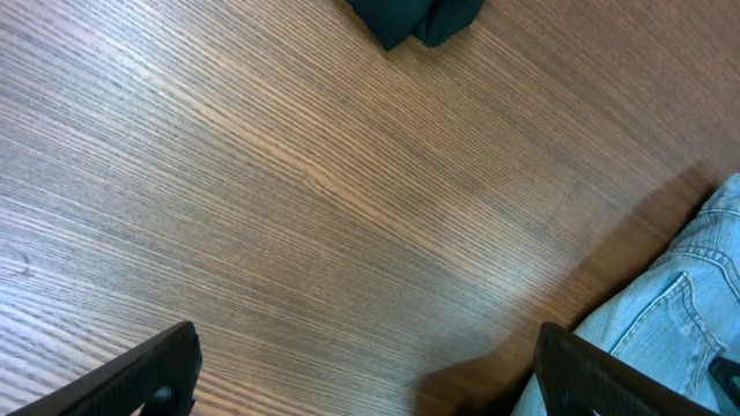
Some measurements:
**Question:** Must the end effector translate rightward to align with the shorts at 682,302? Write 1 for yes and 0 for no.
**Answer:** 1

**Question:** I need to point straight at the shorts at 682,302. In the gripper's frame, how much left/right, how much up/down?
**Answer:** 23.4 centimeters right; 11.3 centimeters down

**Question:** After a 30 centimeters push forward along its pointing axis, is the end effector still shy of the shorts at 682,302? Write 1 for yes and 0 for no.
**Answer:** 0

